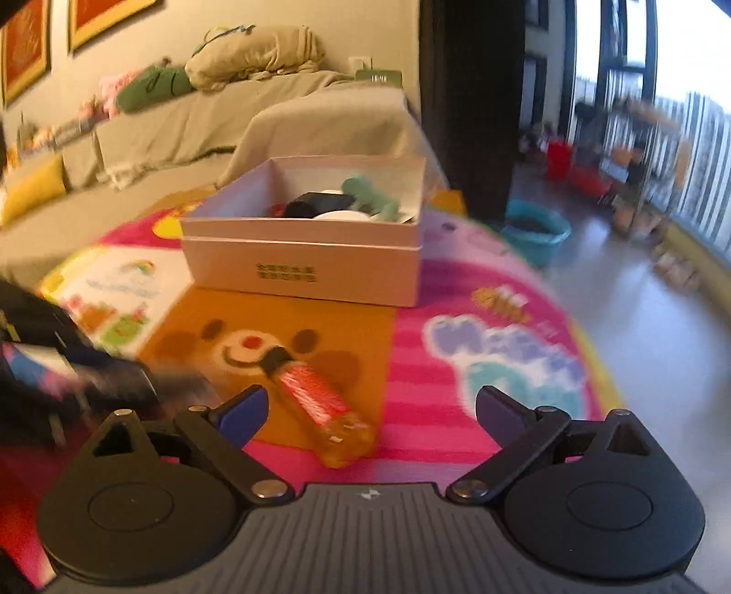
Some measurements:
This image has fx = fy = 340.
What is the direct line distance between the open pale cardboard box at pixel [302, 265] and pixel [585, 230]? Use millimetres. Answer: 1981 mm
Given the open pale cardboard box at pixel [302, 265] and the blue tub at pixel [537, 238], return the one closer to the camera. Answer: the open pale cardboard box
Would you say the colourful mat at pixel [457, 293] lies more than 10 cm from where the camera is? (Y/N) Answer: Y
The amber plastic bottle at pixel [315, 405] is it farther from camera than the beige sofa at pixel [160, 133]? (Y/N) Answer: N
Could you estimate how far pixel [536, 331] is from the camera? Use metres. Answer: 0.252 m
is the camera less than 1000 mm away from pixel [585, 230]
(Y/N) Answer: N
